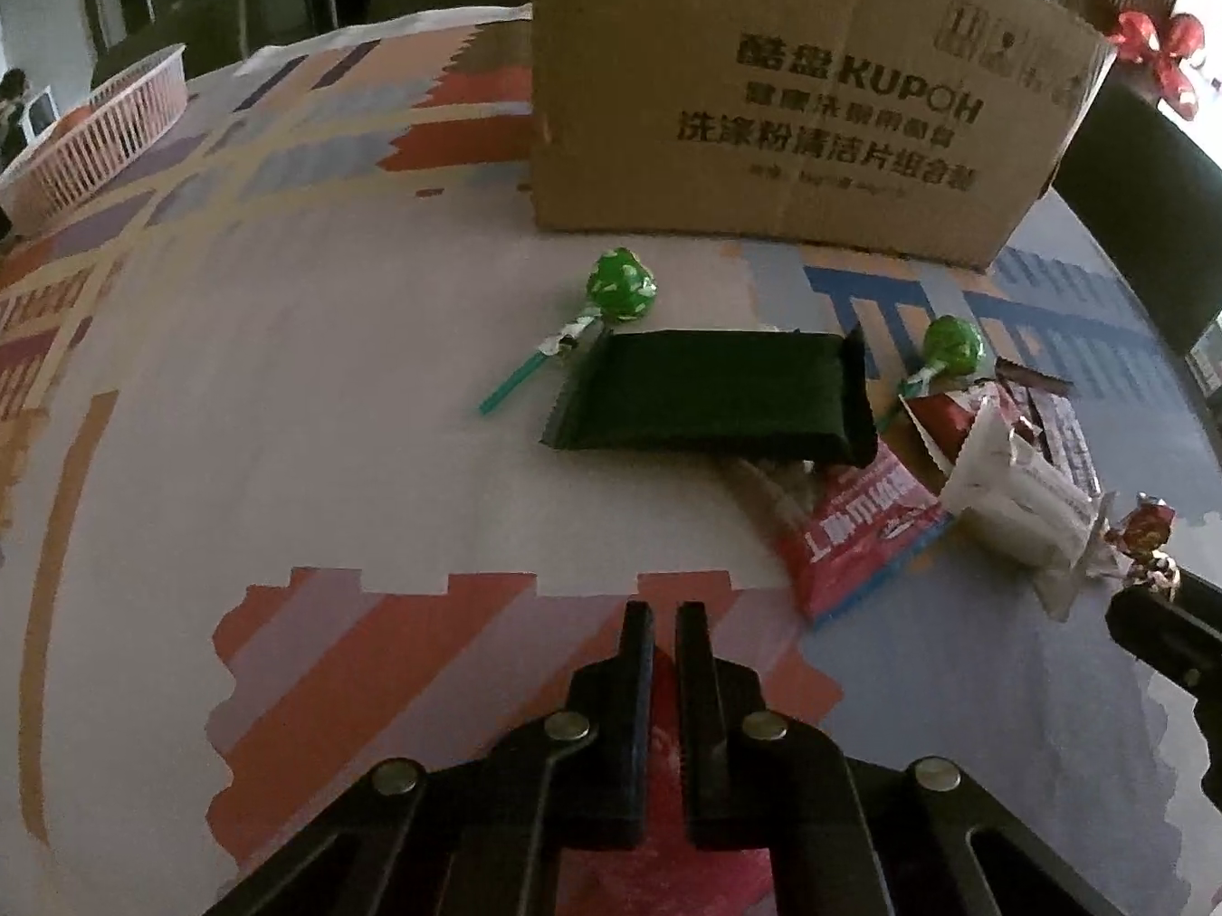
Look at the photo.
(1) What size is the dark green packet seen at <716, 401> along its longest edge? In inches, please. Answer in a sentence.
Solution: The span of the dark green packet seen at <716, 401> along its longest direction is 3.5 inches.
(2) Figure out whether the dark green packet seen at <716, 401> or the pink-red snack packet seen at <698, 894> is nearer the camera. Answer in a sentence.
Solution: Between the pink-red snack packet seen at <698, 894> and the dark green packet seen at <716, 401>, the one closer to the camera is the pink-red snack packet.
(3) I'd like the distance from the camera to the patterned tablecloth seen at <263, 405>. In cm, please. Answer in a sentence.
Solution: The distance from the camera to the patterned tablecloth seen at <263, 405> is 16.1 centimeters.
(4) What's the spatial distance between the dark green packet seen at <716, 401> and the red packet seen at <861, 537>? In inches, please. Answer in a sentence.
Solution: Measured point to point, the dark green packet seen at <716, 401> and the red packet seen at <861, 537> are 2.2 inches apart.
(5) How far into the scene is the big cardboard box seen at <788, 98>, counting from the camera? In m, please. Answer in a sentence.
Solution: Seen from the camera, the big cardboard box seen at <788, 98> lies at a depth of 0.162 meters.
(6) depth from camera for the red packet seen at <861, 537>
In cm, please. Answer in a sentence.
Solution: From the viewpoint of this photo, the red packet seen at <861, 537> is 14.8 centimeters away.
